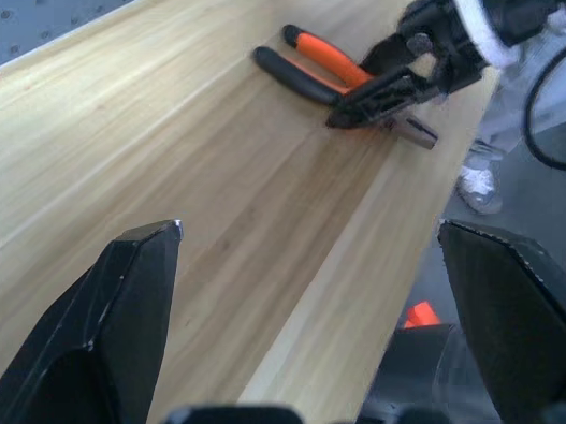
The z-distance from the camera to pixel (398, 122) is 31.1 centimeters.
Between pixel (29, 0) and pixel (287, 47), the one that lies farther from the camera is pixel (287, 47).
In camera coordinates, pixel (81, 200) has a depth of 22.5 centimeters.
Pixel (541, 280) sits 7.1 centimeters from the camera.
Between pixel (180, 202) and pixel (254, 78), the one closer to the camera is pixel (180, 202).
Straight-line distance, pixel (81, 200) to pixel (541, 280): 21.7 centimeters.
